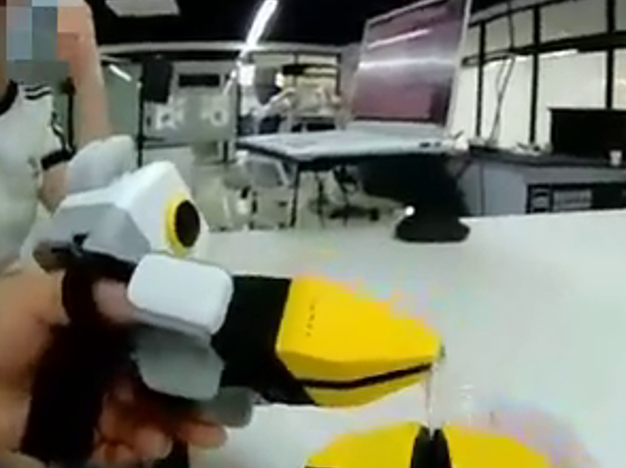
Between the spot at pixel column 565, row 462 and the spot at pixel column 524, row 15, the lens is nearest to the spot at pixel column 565, row 462.
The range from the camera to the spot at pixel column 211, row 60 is 5.36 m.
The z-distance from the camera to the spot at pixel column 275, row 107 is 4.89 m.
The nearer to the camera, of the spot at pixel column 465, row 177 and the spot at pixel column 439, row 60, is the spot at pixel column 439, row 60.
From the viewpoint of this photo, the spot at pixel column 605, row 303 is 0.35 m away.
